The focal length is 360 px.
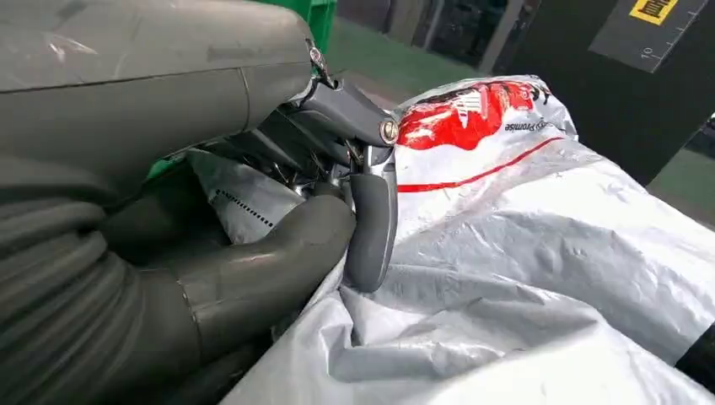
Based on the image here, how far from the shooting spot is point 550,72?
0.27 meters
